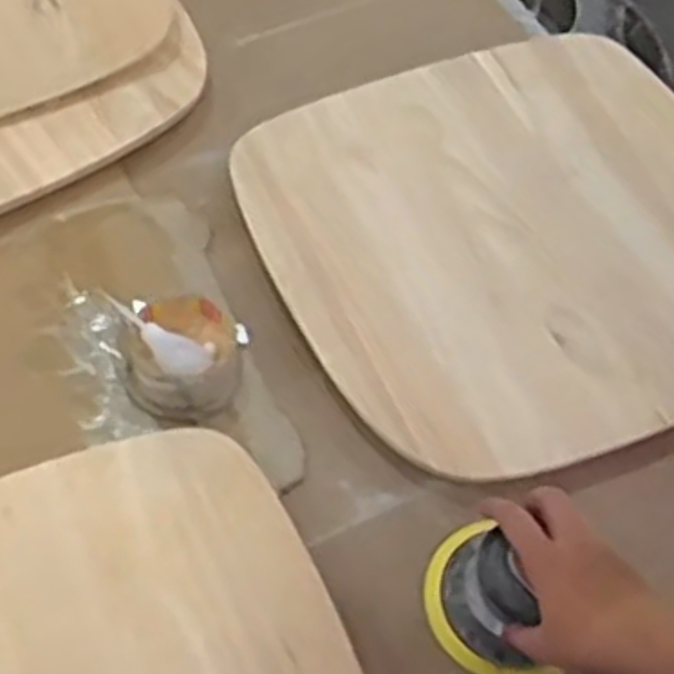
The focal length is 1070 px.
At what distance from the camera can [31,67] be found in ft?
3.180

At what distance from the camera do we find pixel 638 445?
2.762ft

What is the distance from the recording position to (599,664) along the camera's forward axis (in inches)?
25.80

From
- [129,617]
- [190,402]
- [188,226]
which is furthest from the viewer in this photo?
[188,226]

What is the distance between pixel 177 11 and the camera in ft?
3.346

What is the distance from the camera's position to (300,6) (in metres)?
1.307

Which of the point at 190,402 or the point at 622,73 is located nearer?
the point at 190,402

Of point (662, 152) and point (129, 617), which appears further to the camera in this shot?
point (662, 152)

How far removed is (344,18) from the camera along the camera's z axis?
45.34 inches

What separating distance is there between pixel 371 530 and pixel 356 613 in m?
0.062

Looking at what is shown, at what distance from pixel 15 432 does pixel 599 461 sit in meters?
0.456

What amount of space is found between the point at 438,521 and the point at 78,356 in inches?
12.49

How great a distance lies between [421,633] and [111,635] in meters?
0.220

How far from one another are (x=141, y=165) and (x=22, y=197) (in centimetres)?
11.6

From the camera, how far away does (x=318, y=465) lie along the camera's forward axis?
33.17 inches

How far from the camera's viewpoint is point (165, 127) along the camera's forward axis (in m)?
0.986

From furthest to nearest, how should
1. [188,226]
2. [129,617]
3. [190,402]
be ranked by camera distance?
[188,226]
[190,402]
[129,617]

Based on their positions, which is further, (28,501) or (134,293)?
(134,293)

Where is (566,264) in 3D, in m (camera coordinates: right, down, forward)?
(0.196, -0.062, 0.926)

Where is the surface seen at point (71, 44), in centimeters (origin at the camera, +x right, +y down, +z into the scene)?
(-24.8, -27.4, 98.0)

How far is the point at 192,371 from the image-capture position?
82.2cm

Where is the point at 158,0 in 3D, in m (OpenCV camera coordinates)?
(-0.171, -0.322, 1.007)

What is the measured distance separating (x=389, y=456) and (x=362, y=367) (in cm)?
7.4
